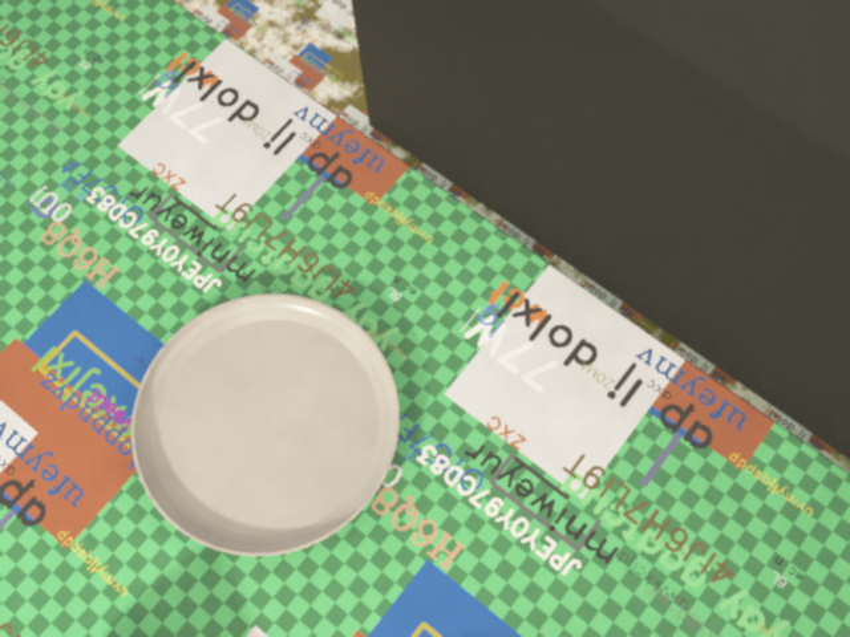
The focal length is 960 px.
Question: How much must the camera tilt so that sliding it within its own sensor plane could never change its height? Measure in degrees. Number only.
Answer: 20

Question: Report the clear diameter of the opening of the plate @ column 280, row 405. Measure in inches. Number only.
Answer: 6.7

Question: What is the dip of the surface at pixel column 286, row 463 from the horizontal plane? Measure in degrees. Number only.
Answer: 0

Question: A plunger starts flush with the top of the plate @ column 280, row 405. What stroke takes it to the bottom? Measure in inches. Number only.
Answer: 0.5

